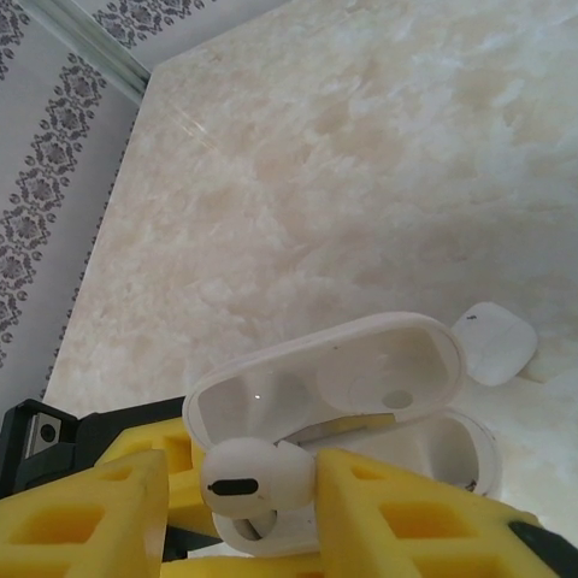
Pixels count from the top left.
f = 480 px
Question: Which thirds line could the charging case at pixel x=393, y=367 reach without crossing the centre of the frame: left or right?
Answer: right

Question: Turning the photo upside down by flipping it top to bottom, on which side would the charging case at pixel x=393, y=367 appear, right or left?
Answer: right

